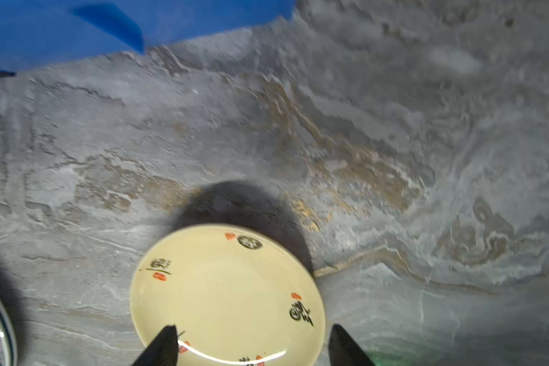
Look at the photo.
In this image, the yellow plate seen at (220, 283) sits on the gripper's left.
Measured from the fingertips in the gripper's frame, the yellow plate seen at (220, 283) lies 2.5 cm to the left, 5.9 cm down and 8.8 cm forward.
